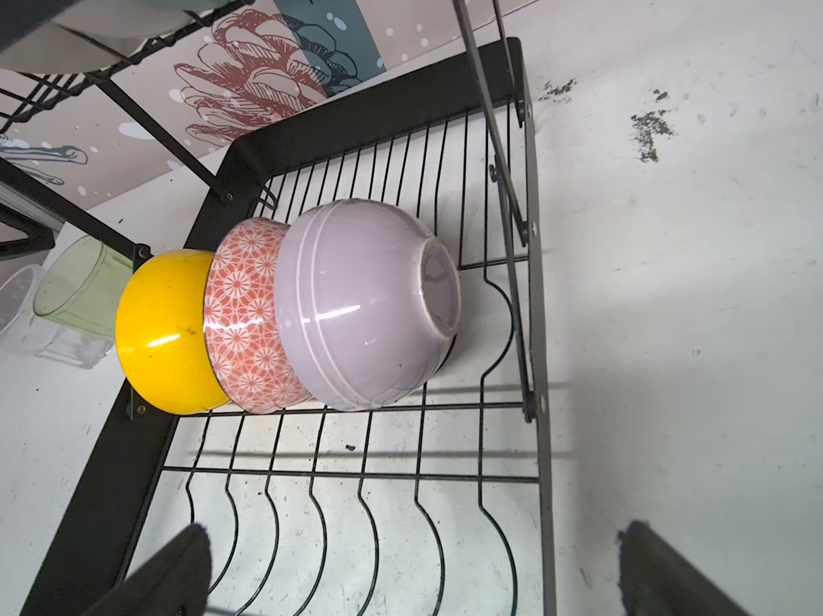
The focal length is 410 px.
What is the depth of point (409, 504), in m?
0.240
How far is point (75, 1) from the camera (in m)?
0.098
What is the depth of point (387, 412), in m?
0.272
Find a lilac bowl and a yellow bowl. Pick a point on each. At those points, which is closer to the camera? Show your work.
Lilac bowl: pixel (367, 275), depth ≈ 19.0 cm
Yellow bowl: pixel (160, 341), depth ≈ 24.5 cm
Compare the depths: 19.0 < 24.5
Closer: lilac bowl
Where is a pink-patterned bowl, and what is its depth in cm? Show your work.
Position in the image: (257, 379)
Edge pixels: (239, 224), (263, 413)
Size in the image = √((263 − 239)² + (413 − 224)²) = 191 px
Real size ≈ 10.3 cm
Distance from the camera = focal length × real size ÷ size in the image = 410 × 10.3 ÷ 191 = 22.1 cm
